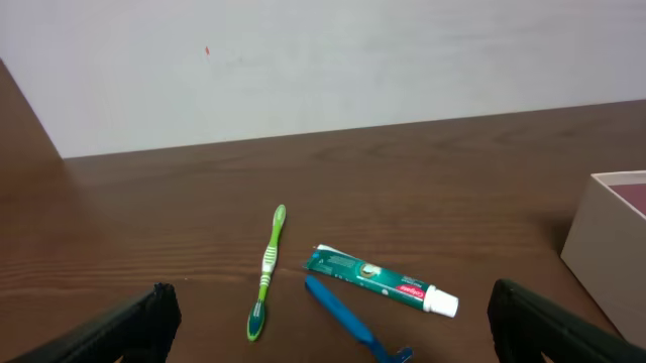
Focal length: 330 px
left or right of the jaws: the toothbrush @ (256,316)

left

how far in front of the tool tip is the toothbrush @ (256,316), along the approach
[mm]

126 millimetres

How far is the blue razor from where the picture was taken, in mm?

279 millimetres

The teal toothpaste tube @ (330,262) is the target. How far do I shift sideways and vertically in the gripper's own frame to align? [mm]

5 millimetres right, 136 millimetres down

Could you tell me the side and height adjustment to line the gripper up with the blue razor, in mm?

1 millimetre to the right / 139 millimetres down

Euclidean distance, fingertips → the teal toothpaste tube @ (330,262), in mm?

224 millimetres

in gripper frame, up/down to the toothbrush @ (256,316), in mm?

150 millimetres down

